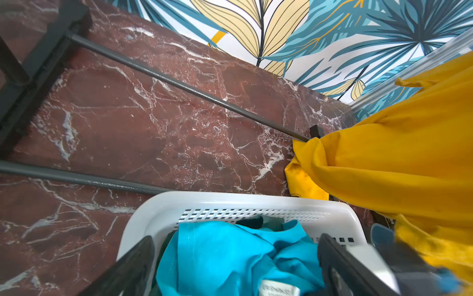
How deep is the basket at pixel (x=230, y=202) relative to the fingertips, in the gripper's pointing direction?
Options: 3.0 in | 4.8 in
3.0 in
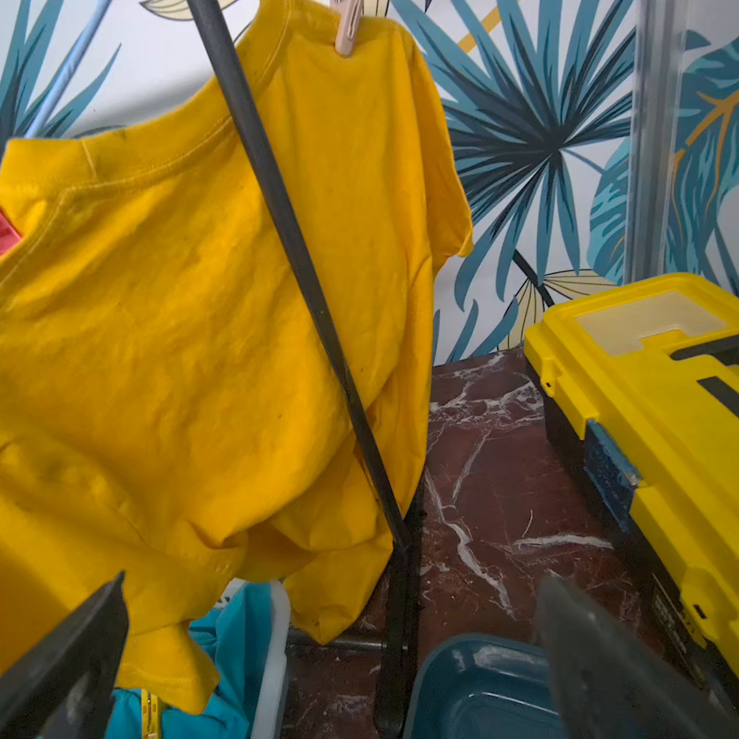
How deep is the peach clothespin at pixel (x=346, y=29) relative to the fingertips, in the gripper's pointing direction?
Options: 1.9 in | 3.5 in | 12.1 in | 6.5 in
12.1 in
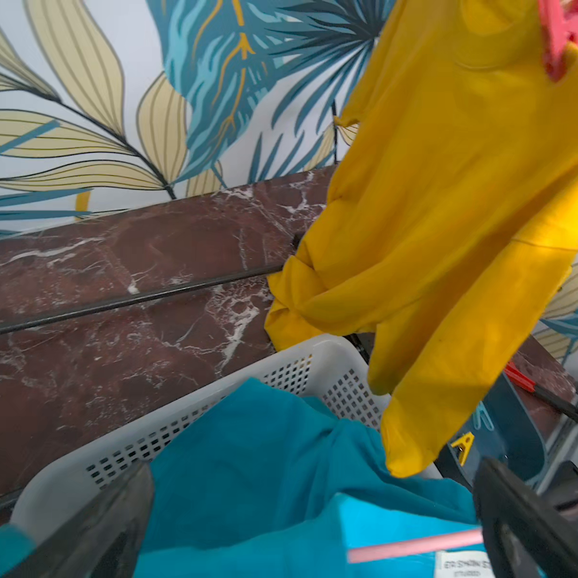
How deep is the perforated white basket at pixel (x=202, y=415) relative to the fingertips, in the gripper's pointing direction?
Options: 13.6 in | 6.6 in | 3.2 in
6.6 in
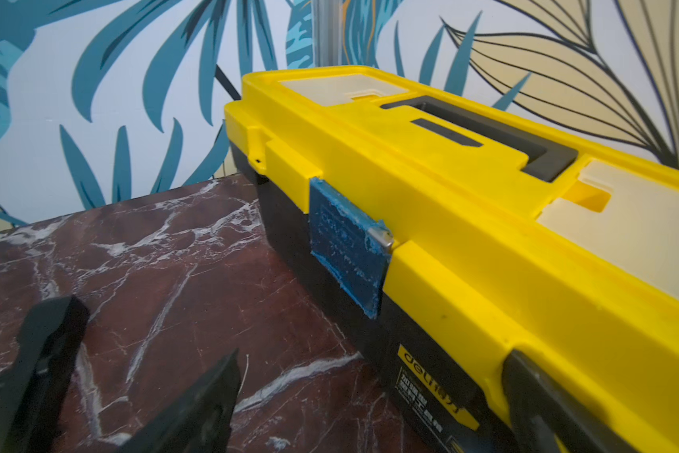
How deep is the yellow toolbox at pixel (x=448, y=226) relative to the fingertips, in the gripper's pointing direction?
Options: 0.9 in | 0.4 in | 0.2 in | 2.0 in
0.9 in
